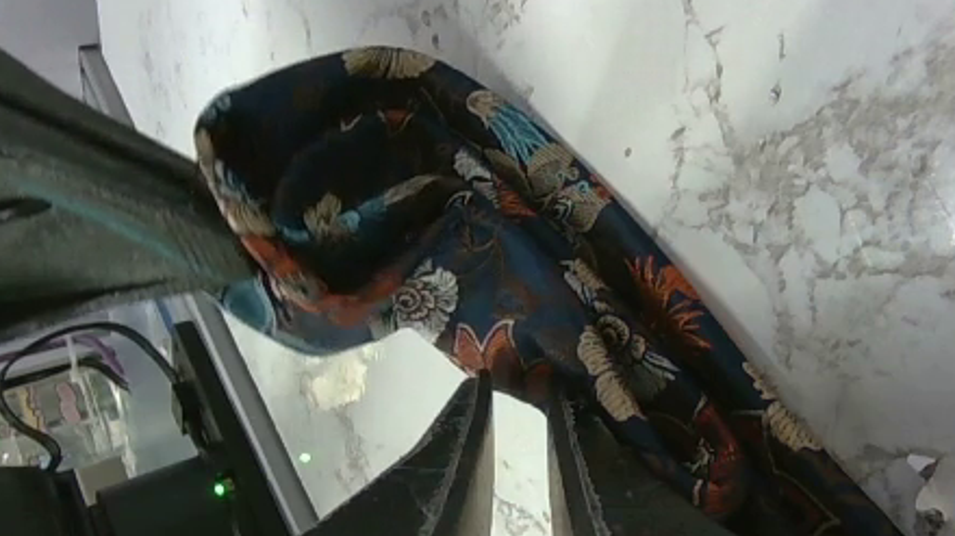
The fingertips would come level with the fabric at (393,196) after a forward move of 3.1 cm.
The lateral offset of the fabric from the gripper fingertips is 2.3 cm left.
